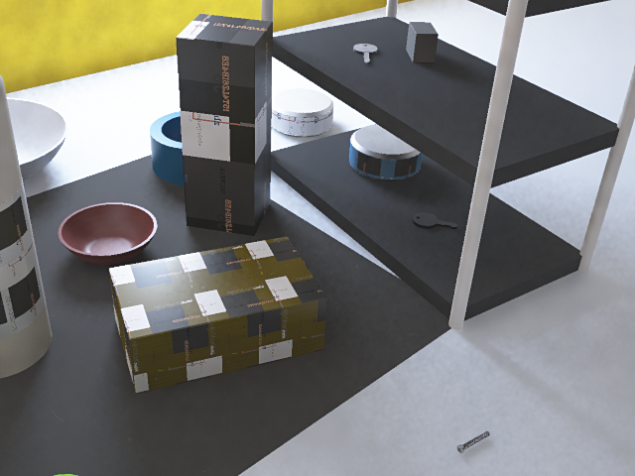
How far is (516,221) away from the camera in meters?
0.828

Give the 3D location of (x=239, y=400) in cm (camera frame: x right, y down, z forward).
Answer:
(-6.2, 13.0, 61.9)

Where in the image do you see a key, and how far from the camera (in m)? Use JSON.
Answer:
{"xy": [365, 51], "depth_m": 0.823}

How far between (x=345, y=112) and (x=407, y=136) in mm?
396

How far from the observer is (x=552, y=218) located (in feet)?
2.855

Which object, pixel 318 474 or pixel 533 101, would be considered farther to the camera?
pixel 533 101

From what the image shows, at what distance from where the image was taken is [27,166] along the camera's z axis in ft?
2.708

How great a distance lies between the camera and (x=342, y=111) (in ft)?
3.535

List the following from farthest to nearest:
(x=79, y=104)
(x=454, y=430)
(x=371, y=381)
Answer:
1. (x=79, y=104)
2. (x=371, y=381)
3. (x=454, y=430)

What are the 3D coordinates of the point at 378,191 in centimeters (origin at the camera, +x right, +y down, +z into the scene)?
(6.8, -5.2, 86.6)

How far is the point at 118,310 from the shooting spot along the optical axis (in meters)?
0.638

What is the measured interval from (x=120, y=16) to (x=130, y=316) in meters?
0.667

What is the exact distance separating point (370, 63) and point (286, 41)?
10.5 cm

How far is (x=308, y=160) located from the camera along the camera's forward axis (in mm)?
919

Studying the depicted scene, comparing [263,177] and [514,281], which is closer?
[514,281]

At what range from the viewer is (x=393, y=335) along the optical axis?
69.3 centimetres

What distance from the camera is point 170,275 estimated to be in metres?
0.654

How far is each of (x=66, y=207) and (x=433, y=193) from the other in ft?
1.319
